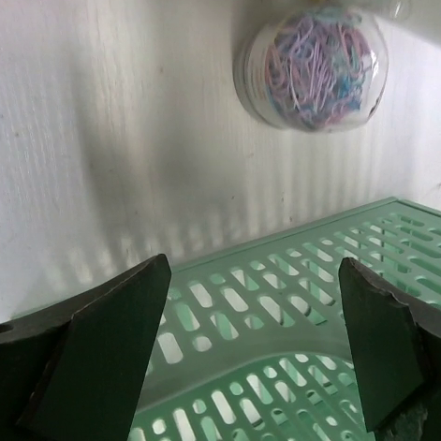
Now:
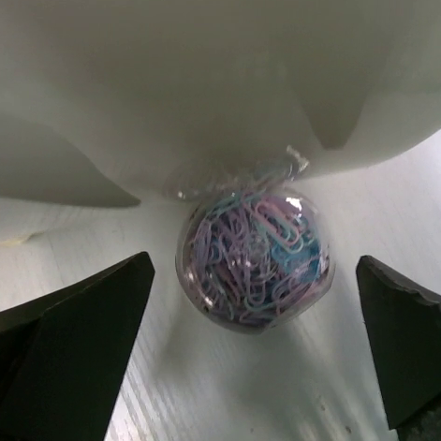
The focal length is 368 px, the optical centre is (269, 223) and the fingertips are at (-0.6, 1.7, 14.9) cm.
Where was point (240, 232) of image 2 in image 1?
[332, 48]
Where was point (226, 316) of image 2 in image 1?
[287, 106]
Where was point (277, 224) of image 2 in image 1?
[351, 55]
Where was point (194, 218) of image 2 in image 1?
[299, 8]
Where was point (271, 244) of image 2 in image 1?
[342, 68]
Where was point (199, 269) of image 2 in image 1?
[283, 56]
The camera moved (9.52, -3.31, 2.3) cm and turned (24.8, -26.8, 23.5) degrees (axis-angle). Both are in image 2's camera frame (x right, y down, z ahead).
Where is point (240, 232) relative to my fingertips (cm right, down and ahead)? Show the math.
Match in image 1: (332, 48)
Lens distortion: small
Without the rotation = (332, 48) rotated by (-24.8, 26.8, -23.5) degrees = (464, 158)
Shift in x = 464 − 240 = 224 px
Pixels from centre = 464 − 269 = 195 px
Depth = (focal length × move right − pixels from centre × move ahead) / shift = (368 × 9.52 − 195 × 2.3) / 224 = (3503.36 − 448.5) / 224 = 3054.86 / 224 = 13.6 cm
Right of the camera = (x − centre x) × depth / focal length = (240 − 269) × 13.6 / 368 = -1.1 cm
Down from the camera = (y − centre y) × depth / focal length = (232 − 223) × 13.6 / 368 = 0.3 cm
Offset = (right, down, depth) − fingertips = (-1.1, 0.3, 13.6) − (-0.6, 1.7, 14.9) = (-0.5, -1.4, -1.3) cm
Between the fingers? no
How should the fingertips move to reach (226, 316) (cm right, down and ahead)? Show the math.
Match in image 1: (287, 106)
Lens distortion: small
Without the rotation = (287, 106) rotated by (-24.8, 26.8, -23.5) degrees = (449, 229)
Shift in x = 449 − 226 = 223 px
Pixels from centre = 449 − 269 = 180 px
Depth = (focal length × move right − pixels from centre × move ahead) / shift = (368 × 9.52 − 180 × 2.3) / 223 = (3503.36 − 414) / 223 = 3089.36 / 223 = 13.9 cm
Right of the camera = (x − centre x) × depth / focal length = (226 − 269) × 13.9 / 368 = -1.6 cm
Down from the camera = (y − centre y) × depth / focal length = (316 − 223) × 13.9 / 368 = 3.5 cm
Offset = (right, down, depth) − fingertips = (-1.6, 3.5, 13.9) − (-0.6, 1.7, 14.9) = (-1.0, 1.8, -1.0) cm
Between the fingers? yes
